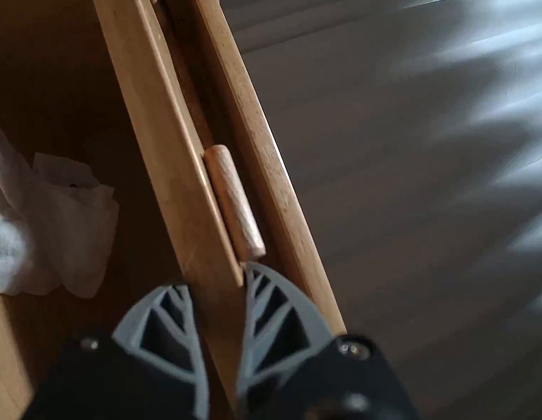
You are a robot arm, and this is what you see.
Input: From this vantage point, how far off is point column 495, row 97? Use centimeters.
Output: 117.6
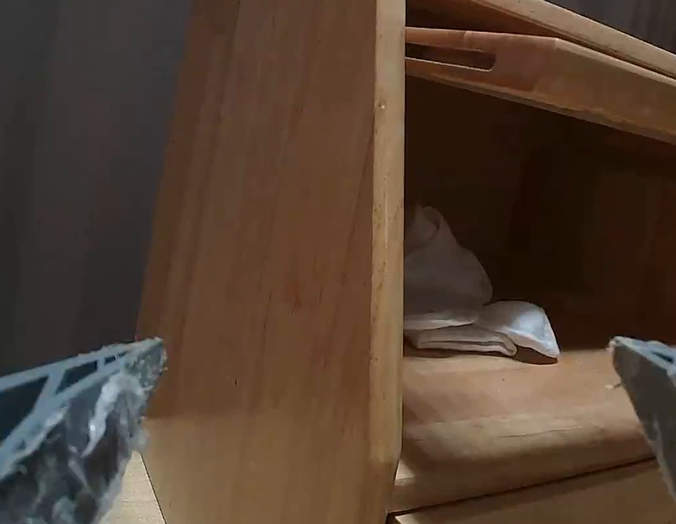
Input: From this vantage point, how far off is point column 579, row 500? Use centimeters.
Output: 27.7
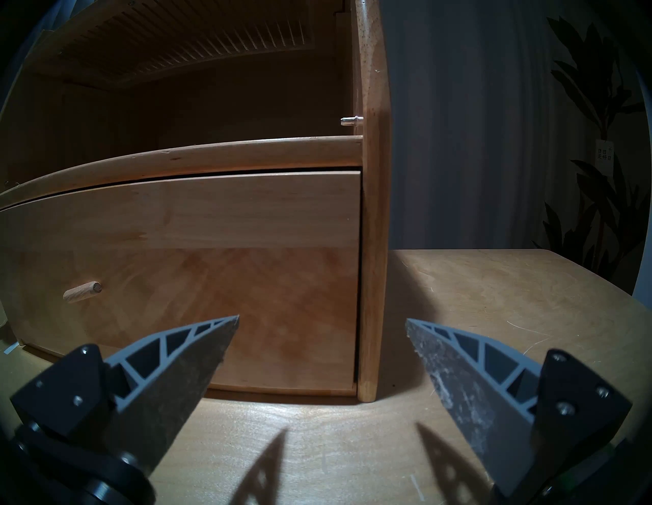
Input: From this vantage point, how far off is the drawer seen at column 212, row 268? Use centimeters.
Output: 13.5
